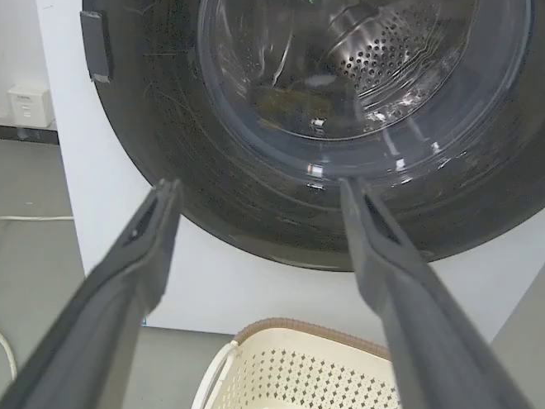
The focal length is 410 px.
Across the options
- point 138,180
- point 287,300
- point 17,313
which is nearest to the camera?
point 138,180

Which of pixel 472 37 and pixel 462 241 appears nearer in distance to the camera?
pixel 472 37

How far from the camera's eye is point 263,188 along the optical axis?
1.456ft

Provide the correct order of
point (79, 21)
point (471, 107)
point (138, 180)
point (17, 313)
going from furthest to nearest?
point (17, 313) > point (138, 180) > point (471, 107) > point (79, 21)

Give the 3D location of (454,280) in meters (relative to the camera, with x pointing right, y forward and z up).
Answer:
(0.243, 0.555, -0.102)

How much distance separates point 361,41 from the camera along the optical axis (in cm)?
40.4

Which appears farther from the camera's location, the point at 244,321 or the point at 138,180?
the point at 244,321

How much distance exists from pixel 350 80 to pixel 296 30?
0.079m

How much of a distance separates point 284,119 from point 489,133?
0.693ft

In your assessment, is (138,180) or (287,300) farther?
(287,300)

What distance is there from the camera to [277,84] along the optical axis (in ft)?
1.421

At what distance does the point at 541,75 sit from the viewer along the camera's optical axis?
0.357 meters

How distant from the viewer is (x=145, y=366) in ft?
2.031

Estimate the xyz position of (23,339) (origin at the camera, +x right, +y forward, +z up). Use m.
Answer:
(-0.389, 0.635, -0.210)

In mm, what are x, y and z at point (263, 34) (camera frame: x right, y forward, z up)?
(-10, 400, 174)

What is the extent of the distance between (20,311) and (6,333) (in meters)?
0.044

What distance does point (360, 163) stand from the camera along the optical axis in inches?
18.28

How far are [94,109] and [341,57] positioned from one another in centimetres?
26.7

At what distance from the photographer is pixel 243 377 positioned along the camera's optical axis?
54.1 centimetres

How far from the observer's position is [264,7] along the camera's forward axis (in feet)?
1.257

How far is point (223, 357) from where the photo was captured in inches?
18.22

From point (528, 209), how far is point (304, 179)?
23.4cm

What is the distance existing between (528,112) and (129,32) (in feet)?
1.241
